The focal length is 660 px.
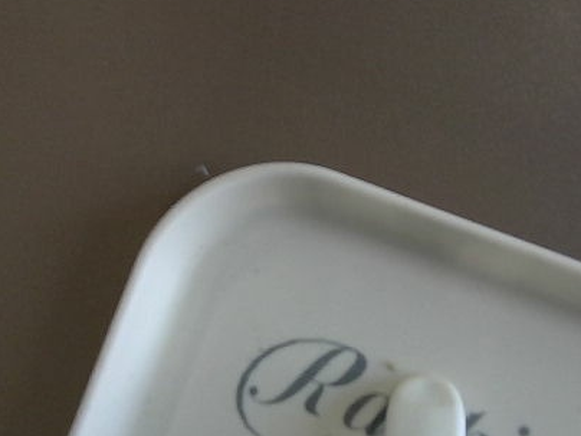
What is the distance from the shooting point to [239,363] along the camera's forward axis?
156mm

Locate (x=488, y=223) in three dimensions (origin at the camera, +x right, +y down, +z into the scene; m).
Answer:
(0.047, 0.001, 0.155)

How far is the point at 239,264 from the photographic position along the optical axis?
6.21 inches

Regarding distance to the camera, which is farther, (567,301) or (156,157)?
(156,157)

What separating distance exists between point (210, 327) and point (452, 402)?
58mm

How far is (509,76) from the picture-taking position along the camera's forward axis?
159 mm

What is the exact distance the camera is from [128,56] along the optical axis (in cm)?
17.1

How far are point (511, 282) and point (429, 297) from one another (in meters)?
0.019

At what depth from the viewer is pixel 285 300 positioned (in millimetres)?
156

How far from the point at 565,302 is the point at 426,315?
3.2cm

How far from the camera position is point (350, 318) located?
15.4 cm

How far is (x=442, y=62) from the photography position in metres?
0.161

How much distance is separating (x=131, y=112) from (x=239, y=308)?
0.055m

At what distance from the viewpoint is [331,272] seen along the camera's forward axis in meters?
0.156

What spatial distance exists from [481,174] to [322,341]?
0.055 metres

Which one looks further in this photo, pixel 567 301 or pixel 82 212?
pixel 82 212

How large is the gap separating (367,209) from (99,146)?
6.9 centimetres

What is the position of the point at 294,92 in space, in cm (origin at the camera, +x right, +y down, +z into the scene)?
(0.1, -3.0, 16.5)

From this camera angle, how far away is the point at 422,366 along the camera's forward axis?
151 mm

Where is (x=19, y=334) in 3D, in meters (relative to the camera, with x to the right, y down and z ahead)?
(-0.066, 0.029, 0.166)
